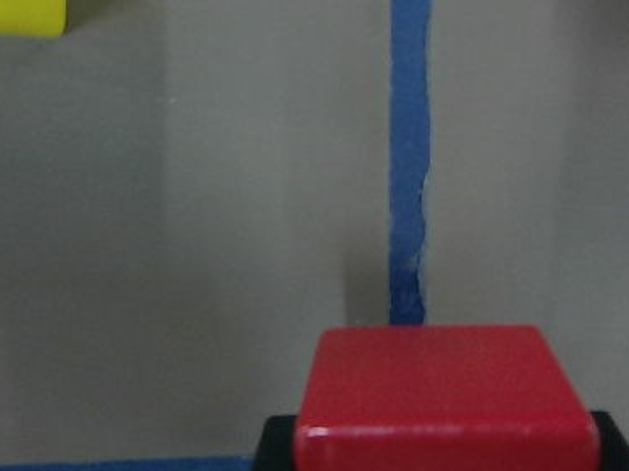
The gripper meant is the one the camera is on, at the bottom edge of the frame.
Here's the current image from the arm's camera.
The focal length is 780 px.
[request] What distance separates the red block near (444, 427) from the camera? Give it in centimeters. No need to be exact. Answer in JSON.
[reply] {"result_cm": 13}
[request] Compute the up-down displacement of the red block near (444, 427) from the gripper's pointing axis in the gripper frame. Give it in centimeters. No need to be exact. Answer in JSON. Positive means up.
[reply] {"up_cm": 2}
